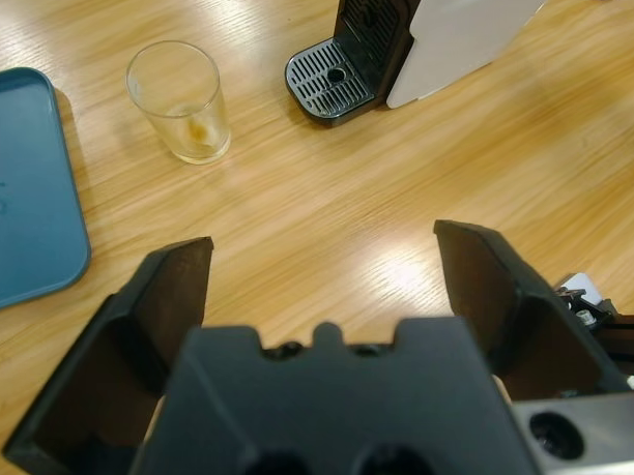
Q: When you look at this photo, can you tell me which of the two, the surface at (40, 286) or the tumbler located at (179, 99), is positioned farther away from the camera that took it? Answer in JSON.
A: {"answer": "tumbler located at (179, 99)"}
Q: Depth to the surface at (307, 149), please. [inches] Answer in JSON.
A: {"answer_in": 13.5}
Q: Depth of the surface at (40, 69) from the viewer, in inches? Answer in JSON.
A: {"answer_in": 13.0}
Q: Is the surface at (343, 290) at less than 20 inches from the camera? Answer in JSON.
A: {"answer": true}
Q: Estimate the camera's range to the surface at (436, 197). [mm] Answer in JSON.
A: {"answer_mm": 348}
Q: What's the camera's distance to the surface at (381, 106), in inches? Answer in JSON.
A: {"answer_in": 14.5}
